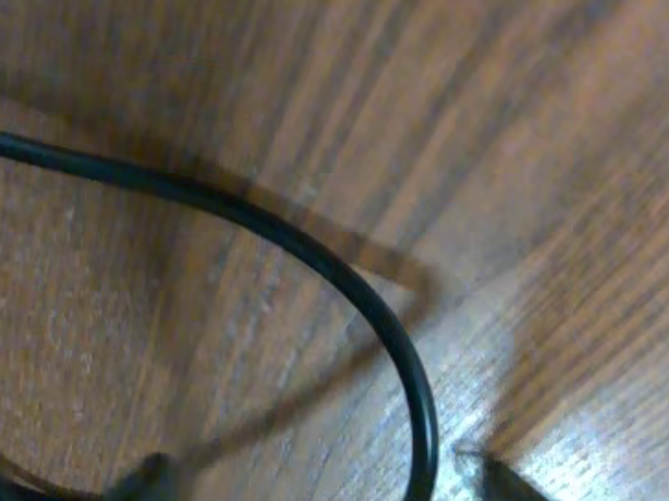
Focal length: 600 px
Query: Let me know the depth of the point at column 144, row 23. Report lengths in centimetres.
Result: 7.7 cm.
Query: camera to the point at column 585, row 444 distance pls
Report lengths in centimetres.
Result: 9.2 cm.
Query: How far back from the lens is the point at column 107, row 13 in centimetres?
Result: 7.8 cm.
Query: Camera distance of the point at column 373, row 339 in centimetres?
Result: 9.2 cm.
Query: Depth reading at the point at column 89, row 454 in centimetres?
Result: 12.7 cm.
